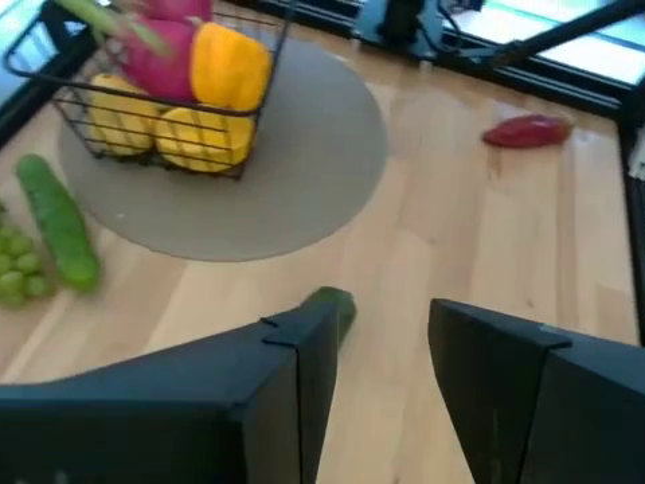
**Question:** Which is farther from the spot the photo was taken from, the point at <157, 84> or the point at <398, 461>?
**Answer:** The point at <157, 84> sits farther back.

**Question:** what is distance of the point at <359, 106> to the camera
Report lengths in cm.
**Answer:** Roughly 59.3 centimetres from the viewpoint.

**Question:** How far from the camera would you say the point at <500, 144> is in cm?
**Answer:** 58.3 centimetres or so.

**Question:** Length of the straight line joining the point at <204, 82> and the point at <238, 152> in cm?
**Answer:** It comes to 7.6 centimetres.

